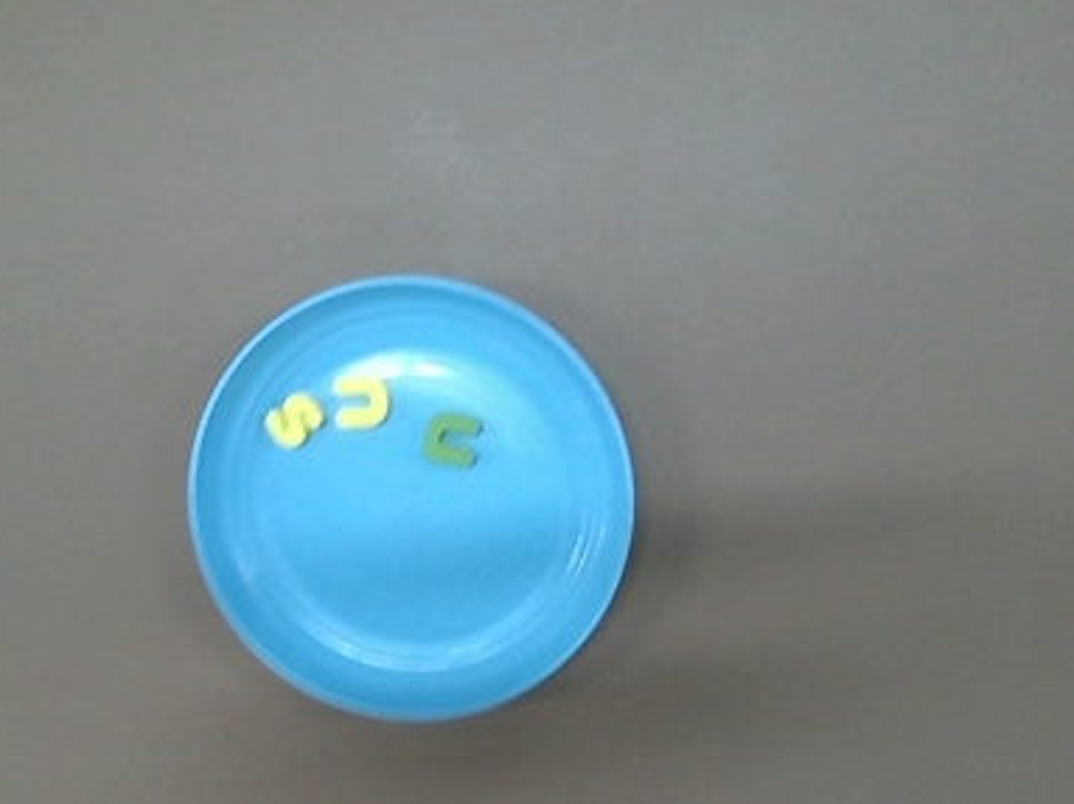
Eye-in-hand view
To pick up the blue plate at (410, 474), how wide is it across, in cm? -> 19.6
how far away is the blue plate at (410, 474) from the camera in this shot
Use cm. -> 49.4
